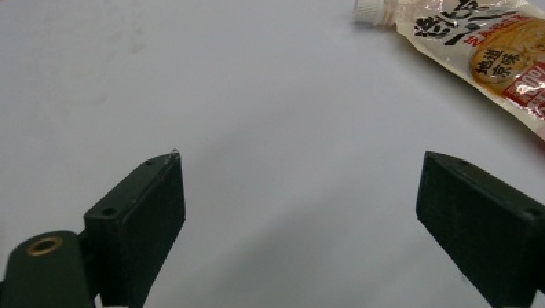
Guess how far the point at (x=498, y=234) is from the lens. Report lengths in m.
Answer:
0.067 meters
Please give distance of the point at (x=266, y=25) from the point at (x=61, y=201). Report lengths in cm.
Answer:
18.2 centimeters
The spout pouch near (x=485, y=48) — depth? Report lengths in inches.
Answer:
6.6 inches
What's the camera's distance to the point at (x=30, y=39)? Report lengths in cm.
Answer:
25.9 centimeters
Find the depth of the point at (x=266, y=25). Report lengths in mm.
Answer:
229 millimeters
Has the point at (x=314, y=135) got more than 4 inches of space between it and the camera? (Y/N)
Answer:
Y
